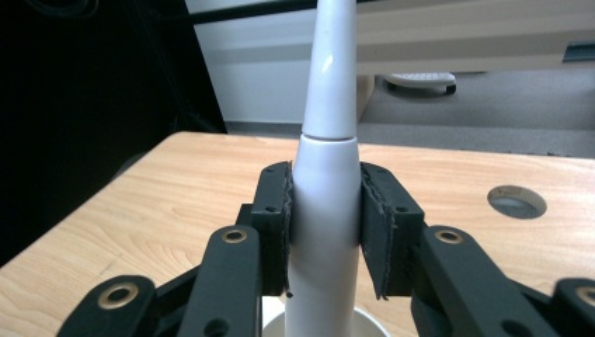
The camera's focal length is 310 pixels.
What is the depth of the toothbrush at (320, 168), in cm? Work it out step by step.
Real size ≈ 1.9 cm
Edges: (295, 167), (360, 170)
Size in pixels = √((360 - 295)² + (170 - 167)²) = 65 px
Distance = focal length × real size / size in pixels = 310 × 1.9 / 65 = 9.1 cm
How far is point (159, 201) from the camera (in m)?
0.421
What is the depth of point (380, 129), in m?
1.532
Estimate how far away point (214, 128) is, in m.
1.453
